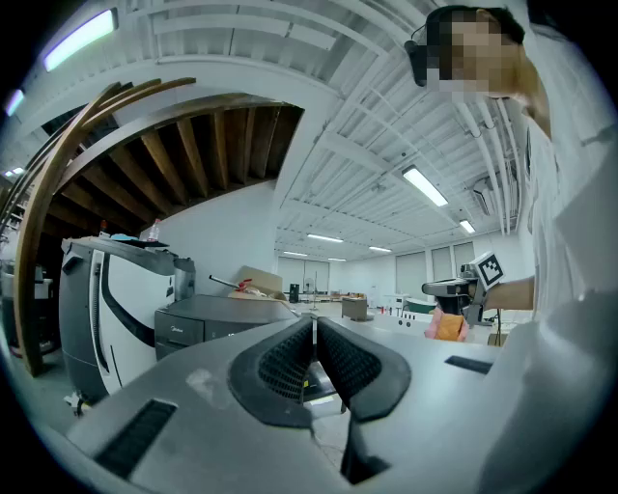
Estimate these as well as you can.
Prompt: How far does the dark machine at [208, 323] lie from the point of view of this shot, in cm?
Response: Roughly 40.0 cm.

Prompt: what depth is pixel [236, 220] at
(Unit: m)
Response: Approximately 1.811 m.

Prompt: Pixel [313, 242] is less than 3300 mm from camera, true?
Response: nope

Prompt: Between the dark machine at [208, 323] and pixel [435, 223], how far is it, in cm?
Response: My estimate is 449.4 cm.

